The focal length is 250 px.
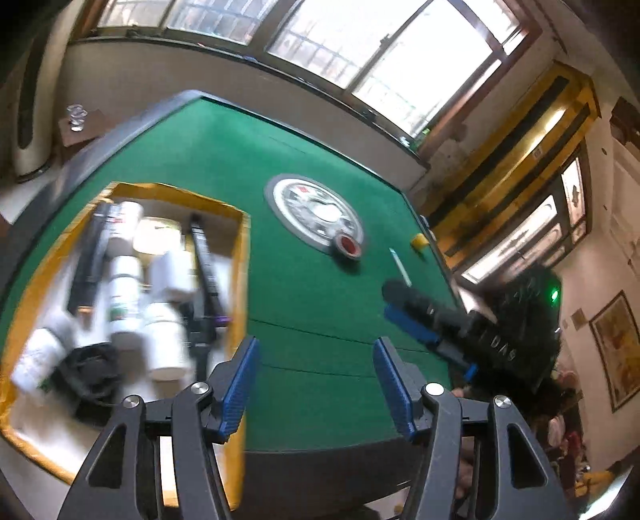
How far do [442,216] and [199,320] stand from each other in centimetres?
186.2

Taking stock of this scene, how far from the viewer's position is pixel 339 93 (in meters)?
1.195

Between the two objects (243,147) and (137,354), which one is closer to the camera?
(137,354)

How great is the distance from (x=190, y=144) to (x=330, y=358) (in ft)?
1.462

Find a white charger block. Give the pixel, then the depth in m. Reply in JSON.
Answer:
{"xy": [172, 272], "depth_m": 0.184}

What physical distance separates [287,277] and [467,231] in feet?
5.768

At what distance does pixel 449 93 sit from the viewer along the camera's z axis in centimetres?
120.7

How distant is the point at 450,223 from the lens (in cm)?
158.7

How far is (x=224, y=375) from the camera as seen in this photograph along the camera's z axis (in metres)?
0.084

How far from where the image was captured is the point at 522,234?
7.190 feet

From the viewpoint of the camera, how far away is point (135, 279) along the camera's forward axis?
16.7 cm

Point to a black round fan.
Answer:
(92, 372)

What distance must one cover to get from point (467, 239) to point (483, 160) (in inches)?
25.02

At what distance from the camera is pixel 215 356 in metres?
0.198

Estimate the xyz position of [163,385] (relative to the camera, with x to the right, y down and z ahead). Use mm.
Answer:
(-124, 89, 157)

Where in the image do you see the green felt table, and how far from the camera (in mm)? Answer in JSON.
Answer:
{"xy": [312, 303], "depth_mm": 311}

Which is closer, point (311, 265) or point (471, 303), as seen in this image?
point (311, 265)

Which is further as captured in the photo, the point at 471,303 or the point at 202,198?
the point at 471,303

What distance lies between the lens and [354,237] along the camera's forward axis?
0.473 metres

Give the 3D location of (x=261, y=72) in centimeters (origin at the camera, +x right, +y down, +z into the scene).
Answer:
(-29.2, -107.8, 94.6)
